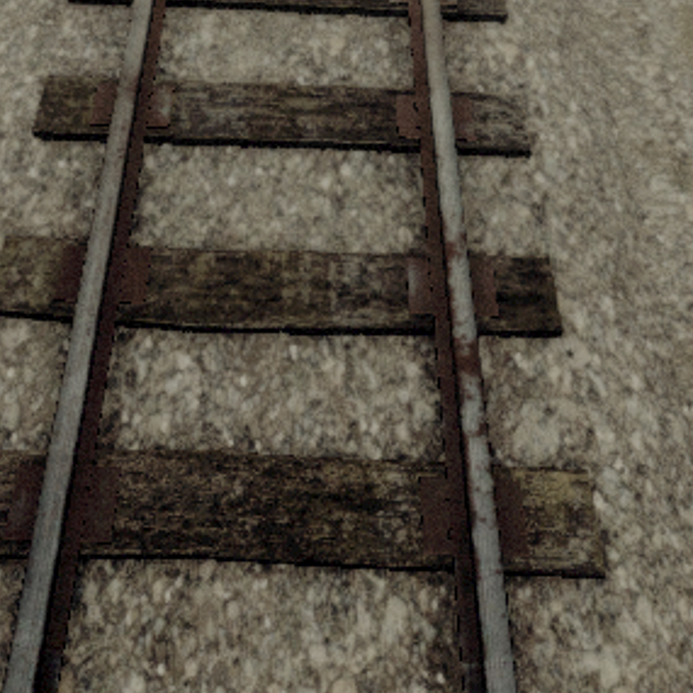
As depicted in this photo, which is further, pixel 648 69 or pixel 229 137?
pixel 648 69

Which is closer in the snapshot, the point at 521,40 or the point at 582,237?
the point at 582,237

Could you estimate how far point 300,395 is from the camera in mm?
3289

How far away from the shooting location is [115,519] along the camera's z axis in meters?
2.95

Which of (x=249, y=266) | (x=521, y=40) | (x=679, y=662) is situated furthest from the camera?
(x=521, y=40)

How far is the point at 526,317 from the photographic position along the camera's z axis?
11.4ft

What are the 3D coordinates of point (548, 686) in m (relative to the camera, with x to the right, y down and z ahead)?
(0.69, 1.16, 2.95)

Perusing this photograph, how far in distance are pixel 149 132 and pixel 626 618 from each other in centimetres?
292

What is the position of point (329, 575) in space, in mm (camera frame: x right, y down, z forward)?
(-77, 823, 3009)

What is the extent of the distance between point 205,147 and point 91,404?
57.0 inches

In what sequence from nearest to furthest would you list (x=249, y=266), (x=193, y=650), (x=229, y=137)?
(x=193, y=650), (x=249, y=266), (x=229, y=137)

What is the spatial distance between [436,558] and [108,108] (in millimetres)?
2598

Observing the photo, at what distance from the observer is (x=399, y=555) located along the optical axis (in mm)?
3012

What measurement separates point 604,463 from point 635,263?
1083 mm

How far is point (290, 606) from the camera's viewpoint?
295 centimetres

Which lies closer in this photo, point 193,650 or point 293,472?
point 193,650

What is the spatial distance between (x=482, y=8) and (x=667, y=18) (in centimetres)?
125

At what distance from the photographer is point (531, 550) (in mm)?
3073

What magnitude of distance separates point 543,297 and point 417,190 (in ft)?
2.60

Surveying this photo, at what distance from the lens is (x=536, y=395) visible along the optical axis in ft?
11.1

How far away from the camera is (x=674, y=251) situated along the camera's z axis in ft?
13.0

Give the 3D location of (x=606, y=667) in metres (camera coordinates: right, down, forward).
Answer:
(0.90, 1.11, 2.99)

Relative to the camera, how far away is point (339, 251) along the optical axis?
3.60 m
